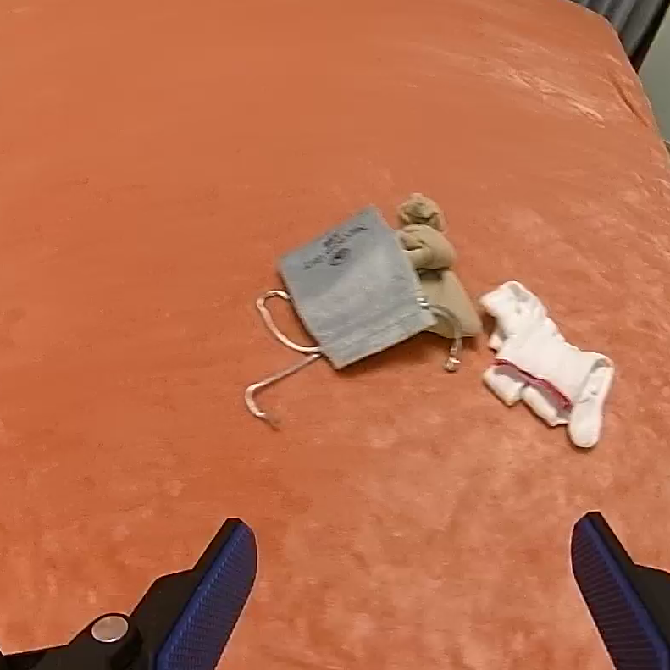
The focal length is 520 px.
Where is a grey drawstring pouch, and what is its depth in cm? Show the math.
Location: (354, 287)
Edges: (301, 321), (409, 261)
Size in the image = sqrt((409 - 301)**2 + (321 - 261)**2) = 124 px
Actual size ~ 7.7 cm
Depth = focal length * actual size / size in the image = 520 * 7.7 / 124 = 32.3 cm
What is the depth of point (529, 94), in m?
0.617
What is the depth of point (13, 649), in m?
0.176
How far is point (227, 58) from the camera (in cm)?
49.9
